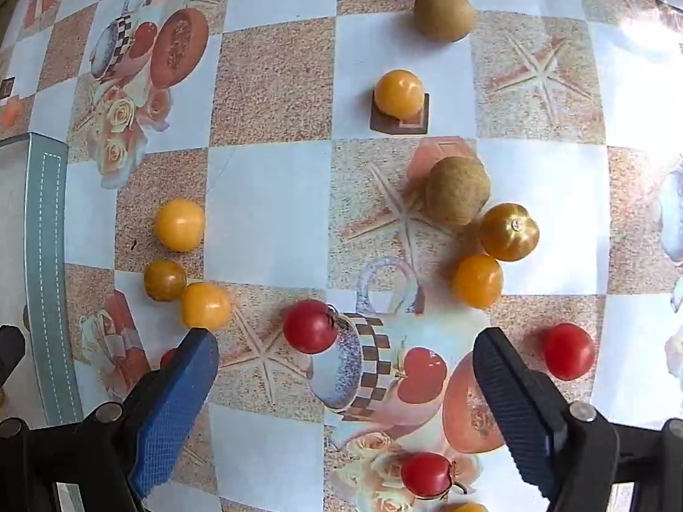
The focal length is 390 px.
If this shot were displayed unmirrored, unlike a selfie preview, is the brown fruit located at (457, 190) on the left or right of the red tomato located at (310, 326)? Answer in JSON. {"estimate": "right"}
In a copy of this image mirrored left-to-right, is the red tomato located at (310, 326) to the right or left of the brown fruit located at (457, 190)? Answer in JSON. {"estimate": "right"}
